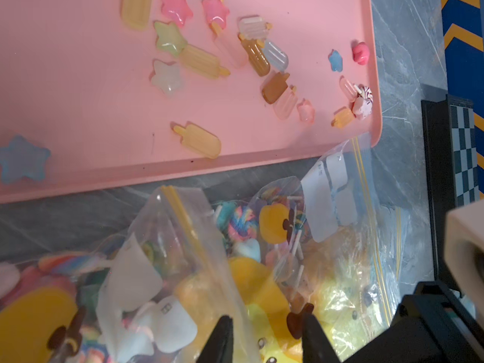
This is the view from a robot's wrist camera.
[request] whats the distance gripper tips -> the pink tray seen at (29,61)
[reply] roughly 16.2 cm
